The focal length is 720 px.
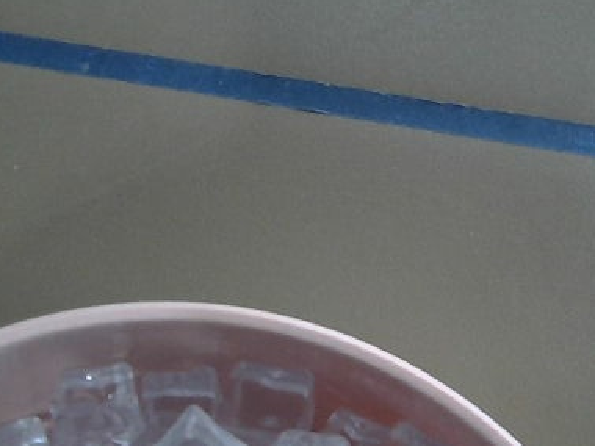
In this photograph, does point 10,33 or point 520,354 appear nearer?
point 520,354

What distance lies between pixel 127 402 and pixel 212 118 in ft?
0.33

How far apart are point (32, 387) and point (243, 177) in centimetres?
9.7

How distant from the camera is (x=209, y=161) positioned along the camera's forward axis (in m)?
0.24

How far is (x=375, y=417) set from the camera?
191 mm

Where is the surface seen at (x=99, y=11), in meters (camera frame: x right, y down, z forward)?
(-0.066, -0.071, 0.252)

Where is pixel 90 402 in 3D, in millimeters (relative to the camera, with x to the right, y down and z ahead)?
(-53, 46, 187)

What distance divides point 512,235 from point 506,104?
0.04 meters

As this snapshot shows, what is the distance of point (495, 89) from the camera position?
24.0cm

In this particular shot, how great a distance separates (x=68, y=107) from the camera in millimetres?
250

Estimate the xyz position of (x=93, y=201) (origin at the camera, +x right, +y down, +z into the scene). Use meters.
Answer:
(-0.068, -0.007, 0.246)

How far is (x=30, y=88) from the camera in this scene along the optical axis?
0.823 feet

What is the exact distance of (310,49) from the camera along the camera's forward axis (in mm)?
246

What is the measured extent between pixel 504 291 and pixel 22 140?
0.17 meters

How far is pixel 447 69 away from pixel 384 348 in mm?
95

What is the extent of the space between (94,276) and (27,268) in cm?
2.3

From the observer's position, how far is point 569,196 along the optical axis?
236 millimetres

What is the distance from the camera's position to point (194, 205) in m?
0.24

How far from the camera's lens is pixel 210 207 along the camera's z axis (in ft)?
0.80
